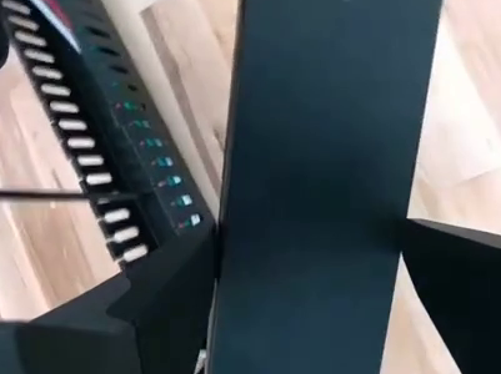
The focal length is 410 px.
(1) Need the vertical delta between the gripper's pointing axis and the lid at (326,137) in tool coordinates. Use centimeters. Positive means up.
Solution: 2.7
(2) How far apart are the fingertips and the tray at (101,152)? Use centimeters.
Solution: 22.1
(3) The lid at (326,137) — depth? Use centimeters.
Solution: 10.1
(4) Side offset from my fingertips to the lid at (326,137)? Use centimeters. Count left as positive.
Solution: -0.3
